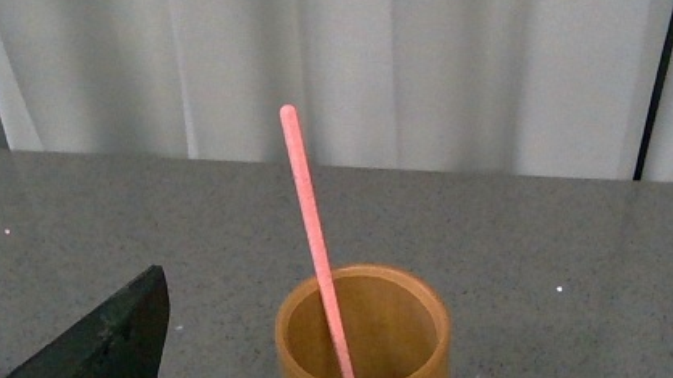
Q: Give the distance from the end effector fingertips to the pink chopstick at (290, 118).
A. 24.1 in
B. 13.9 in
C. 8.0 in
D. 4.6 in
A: C
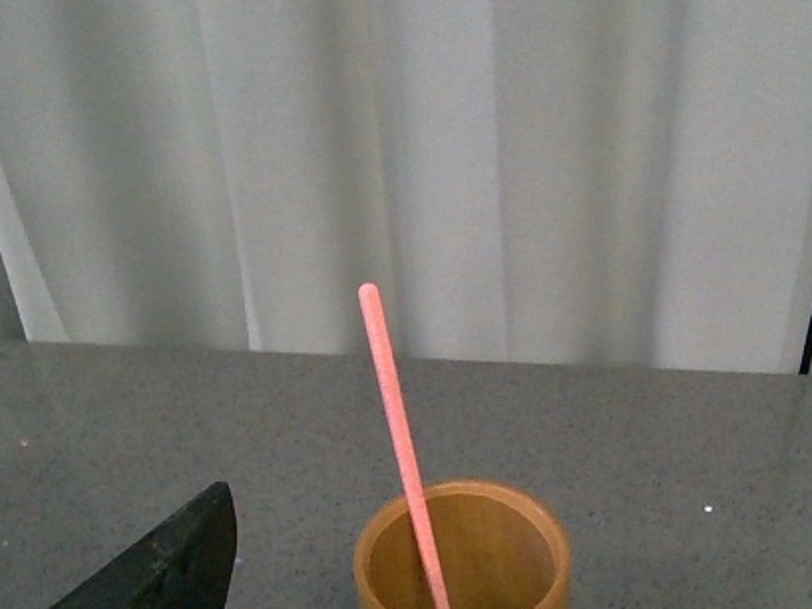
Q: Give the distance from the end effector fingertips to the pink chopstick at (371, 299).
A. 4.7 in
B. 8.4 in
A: B
